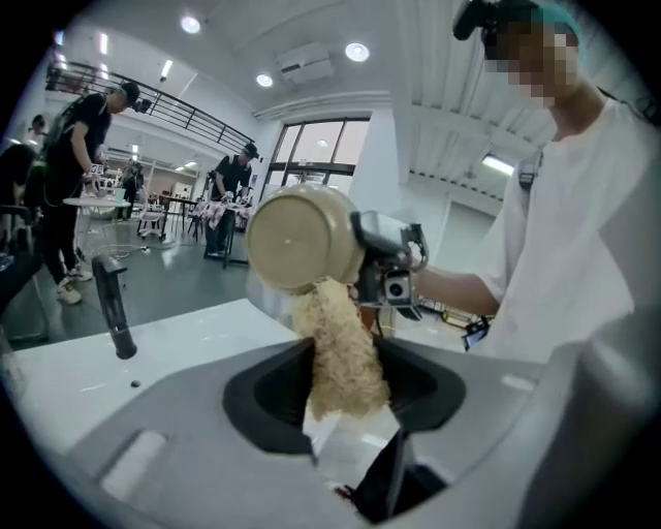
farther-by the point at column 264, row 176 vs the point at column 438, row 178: 7.0 ft.
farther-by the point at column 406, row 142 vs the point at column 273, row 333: 5.0 ft.
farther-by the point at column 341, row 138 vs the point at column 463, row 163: 6.8 ft.
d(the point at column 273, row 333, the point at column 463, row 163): 11.7 ft.
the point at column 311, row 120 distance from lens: 14.5 ft.
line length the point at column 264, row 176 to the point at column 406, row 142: 17.1 ft.
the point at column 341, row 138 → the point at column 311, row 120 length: 5.4 ft.
